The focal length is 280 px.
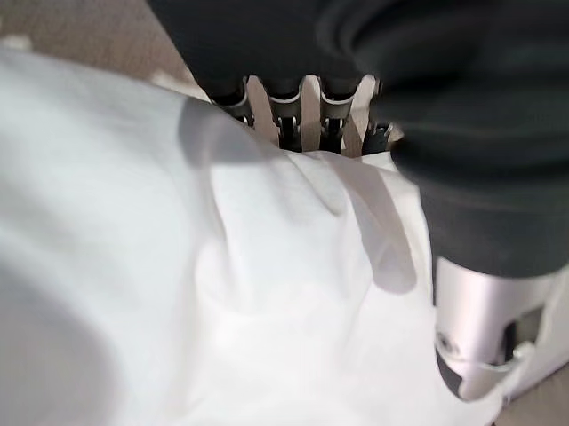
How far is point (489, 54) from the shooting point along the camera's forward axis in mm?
108

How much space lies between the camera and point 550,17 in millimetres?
92
